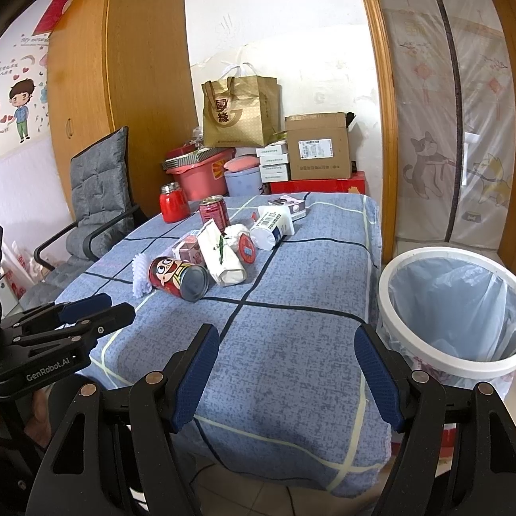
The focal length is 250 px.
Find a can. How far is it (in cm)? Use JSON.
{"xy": [212, 208], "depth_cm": 41.2}
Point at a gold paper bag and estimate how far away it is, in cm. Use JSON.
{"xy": [241, 108], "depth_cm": 79.1}
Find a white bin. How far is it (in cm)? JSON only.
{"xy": [461, 319], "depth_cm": 32.7}
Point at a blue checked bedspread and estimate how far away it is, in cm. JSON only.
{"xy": [287, 411], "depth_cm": 17.8}
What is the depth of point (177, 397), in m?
0.066
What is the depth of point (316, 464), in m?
0.165
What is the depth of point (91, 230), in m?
0.650
